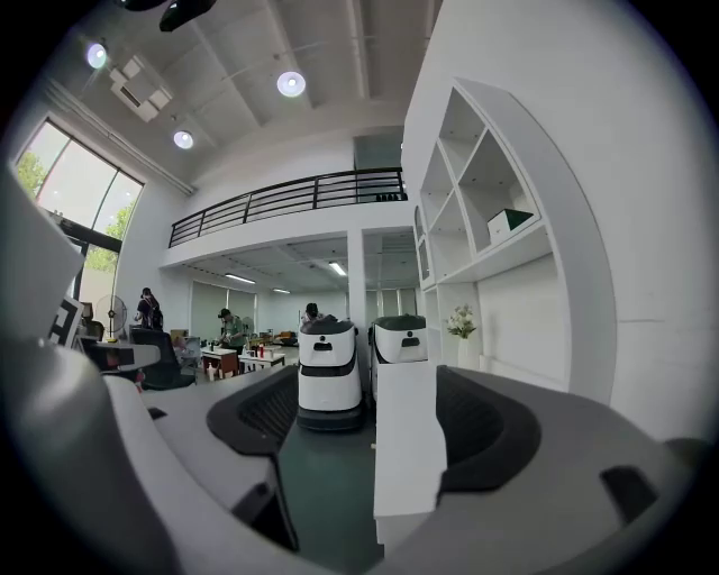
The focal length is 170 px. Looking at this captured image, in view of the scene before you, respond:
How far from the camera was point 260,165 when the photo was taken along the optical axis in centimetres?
308.9

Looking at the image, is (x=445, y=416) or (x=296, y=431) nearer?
(x=445, y=416)

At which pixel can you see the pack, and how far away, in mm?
(509, 224), 342 mm

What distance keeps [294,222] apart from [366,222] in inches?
45.56

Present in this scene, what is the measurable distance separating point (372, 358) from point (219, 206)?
4359 millimetres

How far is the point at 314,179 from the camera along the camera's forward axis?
9.265 ft

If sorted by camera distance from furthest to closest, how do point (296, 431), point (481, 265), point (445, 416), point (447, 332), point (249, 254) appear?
point (249, 254)
point (296, 431)
point (447, 332)
point (481, 265)
point (445, 416)

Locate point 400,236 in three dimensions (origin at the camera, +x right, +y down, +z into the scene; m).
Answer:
(0.667, -0.913, 3.001)

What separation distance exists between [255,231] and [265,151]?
2.404 metres

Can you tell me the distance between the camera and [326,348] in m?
1.444

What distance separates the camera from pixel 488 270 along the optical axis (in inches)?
23.78

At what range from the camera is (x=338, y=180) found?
286.2cm

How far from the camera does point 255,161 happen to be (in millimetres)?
3097

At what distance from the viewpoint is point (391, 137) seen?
305.2 cm

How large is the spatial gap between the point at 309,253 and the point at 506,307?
3750mm

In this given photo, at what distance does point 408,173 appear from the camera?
2.219 m

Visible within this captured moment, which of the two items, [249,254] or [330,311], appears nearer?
[249,254]

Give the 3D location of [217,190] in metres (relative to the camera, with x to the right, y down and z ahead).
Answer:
(-3.596, -2.359, 3.075)
